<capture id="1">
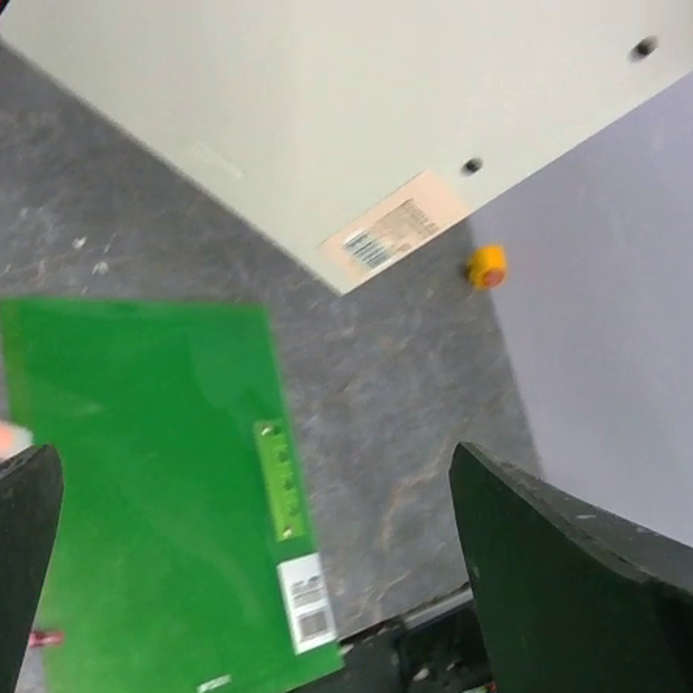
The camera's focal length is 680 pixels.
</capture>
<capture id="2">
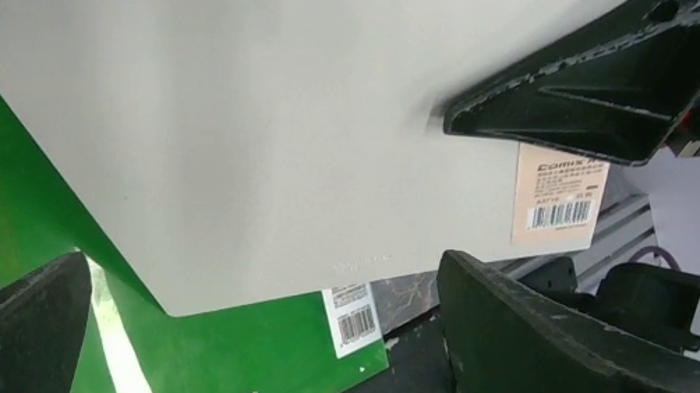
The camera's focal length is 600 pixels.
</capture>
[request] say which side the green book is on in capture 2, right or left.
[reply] left
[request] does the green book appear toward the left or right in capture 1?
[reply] left
